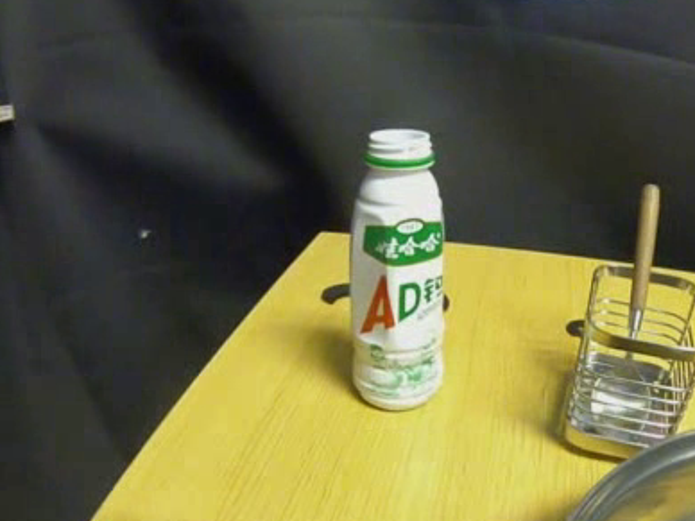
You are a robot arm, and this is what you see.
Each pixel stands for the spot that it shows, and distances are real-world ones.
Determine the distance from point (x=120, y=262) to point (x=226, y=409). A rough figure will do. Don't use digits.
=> forty-one centimetres
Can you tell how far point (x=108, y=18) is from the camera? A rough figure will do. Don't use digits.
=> sixty-one centimetres
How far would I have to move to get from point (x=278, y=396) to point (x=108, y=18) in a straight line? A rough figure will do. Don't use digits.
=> fifty-seven centimetres
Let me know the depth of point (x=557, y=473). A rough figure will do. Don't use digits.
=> thirty centimetres
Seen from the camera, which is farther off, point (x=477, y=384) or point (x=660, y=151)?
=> point (x=660, y=151)
